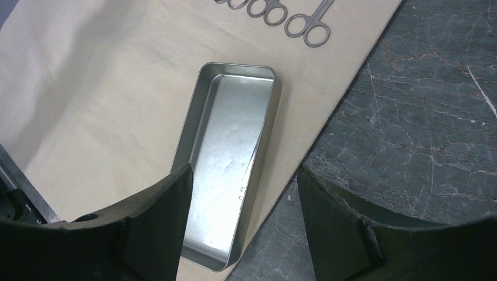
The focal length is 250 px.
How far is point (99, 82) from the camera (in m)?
0.362
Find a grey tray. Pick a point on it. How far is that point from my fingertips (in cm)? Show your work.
Where the fingertips would meet: at (244, 169), depth: about 15.0 cm
Grey tray: at (223, 143), depth: about 28.1 cm
Forward = object depth - fingertip depth = 28.1 - 15.0 = 13.1 cm
Right of the fingertips: about -2.5 cm
Down from the fingertips: about -1.5 cm
Straight-line distance = sqrt(forward^2 + right^2 + down^2) = sqrt(13.1^2 + (-2.5)^2 + (-1.5)^2) = 13.4 cm
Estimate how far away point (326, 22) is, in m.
0.270
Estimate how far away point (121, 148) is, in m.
0.326
